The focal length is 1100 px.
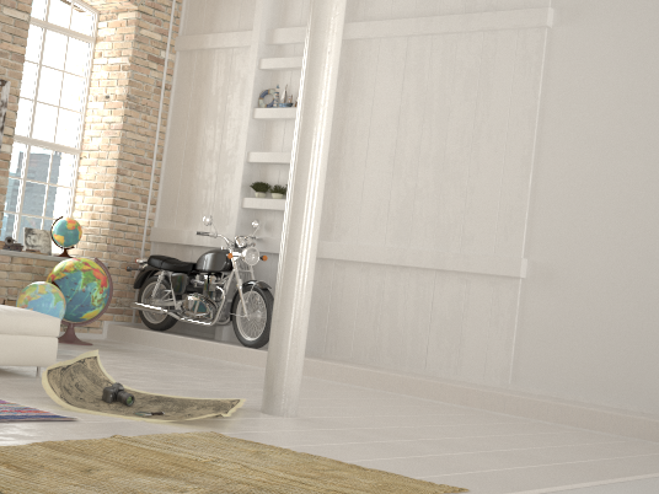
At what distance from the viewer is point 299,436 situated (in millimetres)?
6157

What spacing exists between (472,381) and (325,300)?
183cm

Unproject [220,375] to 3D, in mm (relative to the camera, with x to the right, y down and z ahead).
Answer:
(-939, 1103, 9412)

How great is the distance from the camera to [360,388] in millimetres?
9908

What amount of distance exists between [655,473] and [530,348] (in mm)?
3058

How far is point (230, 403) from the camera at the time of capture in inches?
274

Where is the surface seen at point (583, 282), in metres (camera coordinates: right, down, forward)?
(2.13, 0.29, 9.48)

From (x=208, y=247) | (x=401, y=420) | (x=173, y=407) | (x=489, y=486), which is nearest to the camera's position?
(x=489, y=486)

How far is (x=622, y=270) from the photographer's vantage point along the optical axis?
929 centimetres

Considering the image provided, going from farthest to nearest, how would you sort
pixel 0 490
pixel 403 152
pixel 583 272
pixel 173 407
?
pixel 403 152 → pixel 583 272 → pixel 173 407 → pixel 0 490

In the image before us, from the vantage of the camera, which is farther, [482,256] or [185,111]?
[185,111]

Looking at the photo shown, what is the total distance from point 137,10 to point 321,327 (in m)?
4.17

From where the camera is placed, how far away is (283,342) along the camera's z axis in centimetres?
702

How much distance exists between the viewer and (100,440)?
505 centimetres

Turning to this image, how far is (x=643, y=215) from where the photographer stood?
9.23m

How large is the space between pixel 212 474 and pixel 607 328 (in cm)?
550

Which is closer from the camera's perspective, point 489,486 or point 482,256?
point 489,486

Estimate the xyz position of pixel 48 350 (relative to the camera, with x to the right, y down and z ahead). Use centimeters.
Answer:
(-192, 71, 740)

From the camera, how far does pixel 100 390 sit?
6856 millimetres

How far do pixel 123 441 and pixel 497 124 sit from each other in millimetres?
5906

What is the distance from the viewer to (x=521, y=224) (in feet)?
32.3

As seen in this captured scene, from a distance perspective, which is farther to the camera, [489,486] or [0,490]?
[489,486]

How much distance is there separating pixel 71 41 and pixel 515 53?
5.12 m
